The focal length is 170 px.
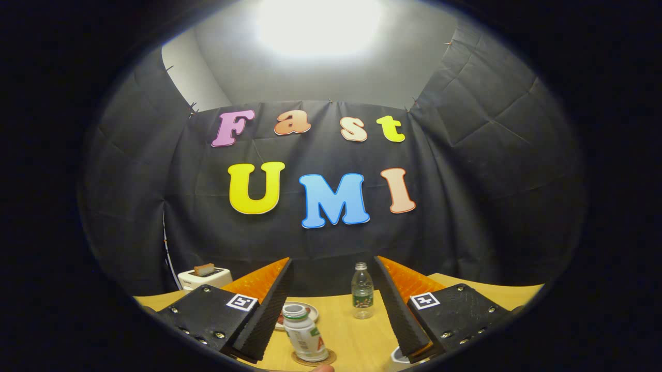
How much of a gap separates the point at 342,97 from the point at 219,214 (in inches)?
62.21

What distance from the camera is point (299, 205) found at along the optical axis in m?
0.791

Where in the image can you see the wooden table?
(357, 336)

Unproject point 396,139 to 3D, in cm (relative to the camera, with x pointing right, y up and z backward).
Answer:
(39.6, 39.9, -101.8)

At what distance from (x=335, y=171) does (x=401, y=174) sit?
0.379 metres

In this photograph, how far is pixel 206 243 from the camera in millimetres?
632

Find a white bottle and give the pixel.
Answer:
(304, 333)

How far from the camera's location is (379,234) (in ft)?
2.634

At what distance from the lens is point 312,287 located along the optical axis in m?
0.677

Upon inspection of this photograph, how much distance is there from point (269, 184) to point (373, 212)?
0.547 metres

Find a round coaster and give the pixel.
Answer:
(330, 358)

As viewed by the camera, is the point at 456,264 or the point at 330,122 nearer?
the point at 456,264

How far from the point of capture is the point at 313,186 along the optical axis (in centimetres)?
83.0

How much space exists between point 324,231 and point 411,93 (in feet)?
5.882

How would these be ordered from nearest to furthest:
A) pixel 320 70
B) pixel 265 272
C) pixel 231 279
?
pixel 265 272, pixel 231 279, pixel 320 70

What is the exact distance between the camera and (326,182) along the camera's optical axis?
851 millimetres

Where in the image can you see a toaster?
(205,278)

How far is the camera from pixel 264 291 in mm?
82

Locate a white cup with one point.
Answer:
(400, 358)

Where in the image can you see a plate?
[312, 313]

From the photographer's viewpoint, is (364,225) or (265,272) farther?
(364,225)

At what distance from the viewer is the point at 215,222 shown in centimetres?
67.7

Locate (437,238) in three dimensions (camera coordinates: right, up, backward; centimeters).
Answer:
(56.5, -29.7, -79.6)
